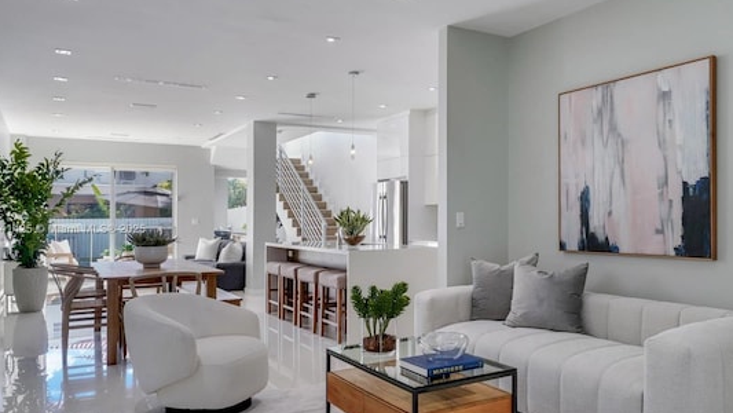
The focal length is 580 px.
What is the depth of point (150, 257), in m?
5.629
